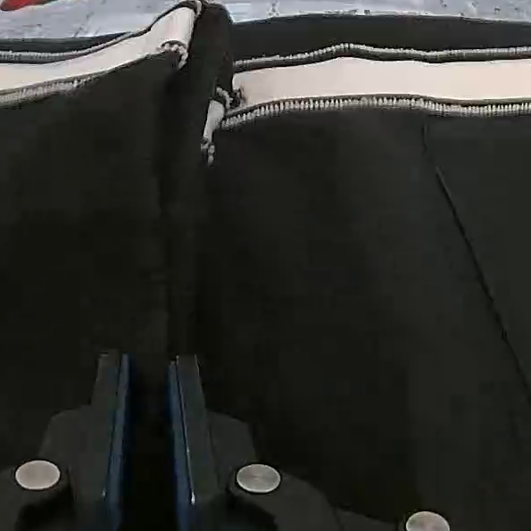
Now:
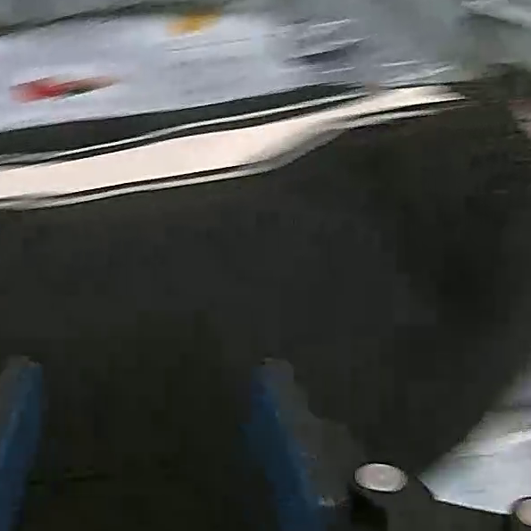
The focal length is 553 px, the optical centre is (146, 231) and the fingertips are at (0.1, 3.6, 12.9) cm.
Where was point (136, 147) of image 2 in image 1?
[522, 59]
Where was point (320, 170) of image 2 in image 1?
out of view
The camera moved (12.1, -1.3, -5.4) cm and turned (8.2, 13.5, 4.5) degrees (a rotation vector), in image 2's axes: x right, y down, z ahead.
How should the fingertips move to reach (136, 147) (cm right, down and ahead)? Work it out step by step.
Same point in image 1: (522, 59)
Lens distortion: too large to triangulate
Estimated depth ≈ 31.0 cm
Right of the camera = (x - centre x) * depth / focal length = (136 - 146) * 31.0 / 553 = -0.6 cm
Down from the camera = (y - centre y) * depth / focal length = (147 - 231) * 31.0 / 553 = -4.7 cm
Offset = (right, down, depth) - fingertips = (-0.6, -4.7, 31.0) - (0.1, 3.6, 12.9) = (-0.7, -8.3, 18.1) cm
Between the fingers? no
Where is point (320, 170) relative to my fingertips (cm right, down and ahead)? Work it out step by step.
Same point in image 1: out of view, so can't triangulate
Estimated depth ≈ 26.2 cm
Right of the camera ≈ 8.6 cm
Down from the camera ≈ -3.0 cm
Offset = (right, down, depth) - fingertips = (8.6, -3.0, 26.2) - (0.1, 3.6, 12.9) = (8.5, -6.6, 13.3) cm
Between the fingers? no
